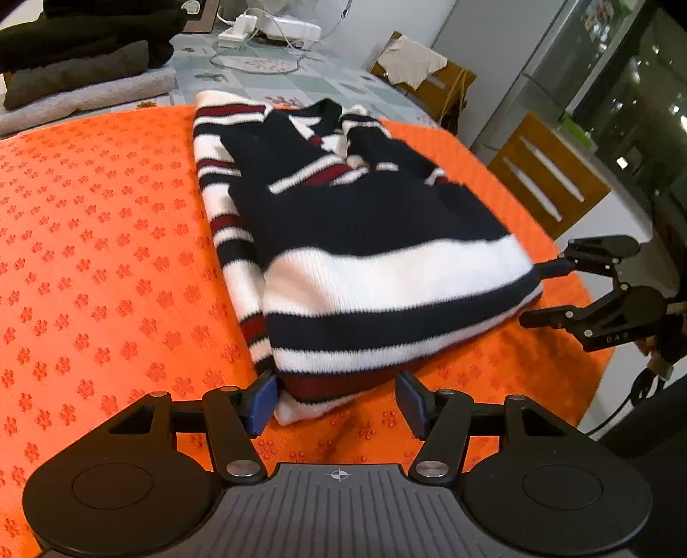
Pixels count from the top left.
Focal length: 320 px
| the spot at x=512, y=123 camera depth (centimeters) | 107.8 |
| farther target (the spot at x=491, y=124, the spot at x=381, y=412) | spot at x=491, y=124 |
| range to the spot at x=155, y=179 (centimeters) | 23.2 |
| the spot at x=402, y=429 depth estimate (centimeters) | 18.6 |
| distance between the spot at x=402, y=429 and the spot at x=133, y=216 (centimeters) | 24.3 |
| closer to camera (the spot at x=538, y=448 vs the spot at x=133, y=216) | spot at x=538, y=448 |
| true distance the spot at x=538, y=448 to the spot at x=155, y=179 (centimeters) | 30.3 |
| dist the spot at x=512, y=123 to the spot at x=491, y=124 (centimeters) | 10.5 |
